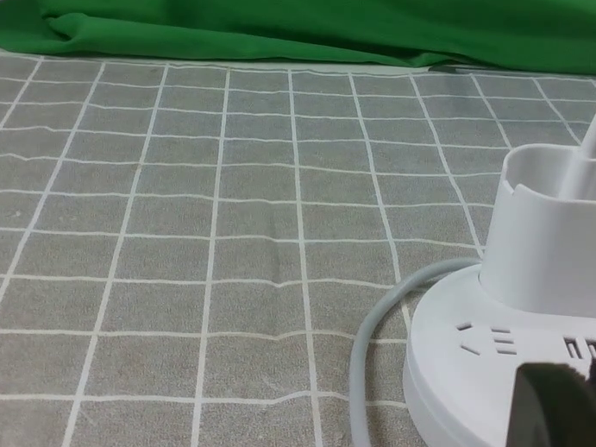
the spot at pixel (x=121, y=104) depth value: 536 mm
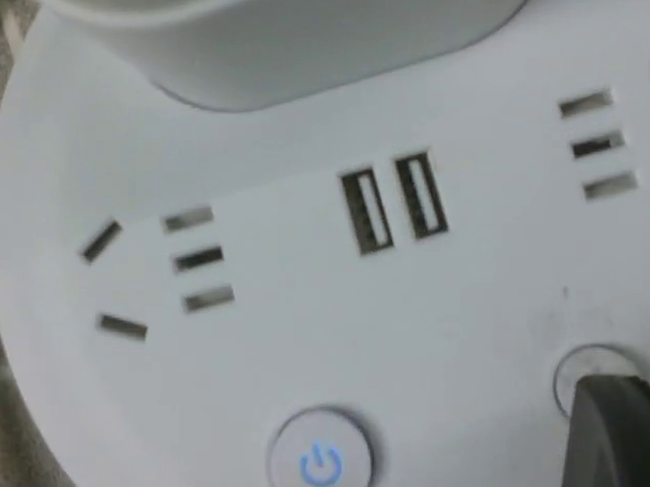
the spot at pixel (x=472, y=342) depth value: 140 mm
